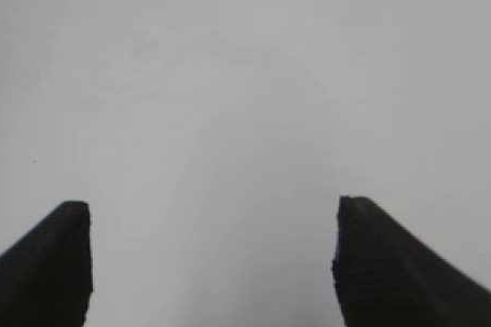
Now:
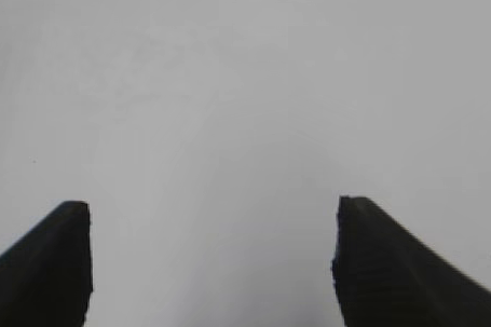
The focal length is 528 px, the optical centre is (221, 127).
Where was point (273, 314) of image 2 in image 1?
[273, 314]
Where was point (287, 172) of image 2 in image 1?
[287, 171]
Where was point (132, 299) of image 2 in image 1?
[132, 299]
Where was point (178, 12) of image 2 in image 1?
[178, 10]
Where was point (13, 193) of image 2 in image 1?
[12, 192]
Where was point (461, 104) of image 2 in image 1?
[461, 103]
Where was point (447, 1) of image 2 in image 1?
[447, 0]
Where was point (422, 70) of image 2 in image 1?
[422, 69]
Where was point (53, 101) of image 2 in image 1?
[52, 100]
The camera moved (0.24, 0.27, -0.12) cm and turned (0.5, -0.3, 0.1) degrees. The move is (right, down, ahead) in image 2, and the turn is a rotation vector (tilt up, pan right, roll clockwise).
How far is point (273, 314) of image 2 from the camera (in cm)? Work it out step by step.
Match in image 1: (273, 314)
Lens distortion: small
With the camera's turn undone = (273, 314) rotated by (-0.5, 0.3, -0.1) degrees = (276, 319)
Parallax in y = 319 − 314 = 5 px, too small to triangulate
Depth ≈ 33.5 cm
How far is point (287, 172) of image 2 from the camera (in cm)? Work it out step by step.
Match in image 1: (287, 171)
Lens distortion: small
With the camera's turn undone = (287, 171) rotated by (-0.5, 0.3, -0.1) degrees = (290, 176)
Parallax in y = 176 − 172 = 4 px, too small to triangulate
Depth ≈ 40.0 cm
